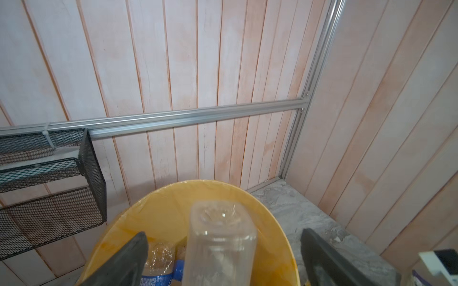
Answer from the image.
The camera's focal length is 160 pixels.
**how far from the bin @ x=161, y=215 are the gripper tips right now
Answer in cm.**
26.2 centimetres

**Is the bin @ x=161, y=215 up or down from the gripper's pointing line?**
down

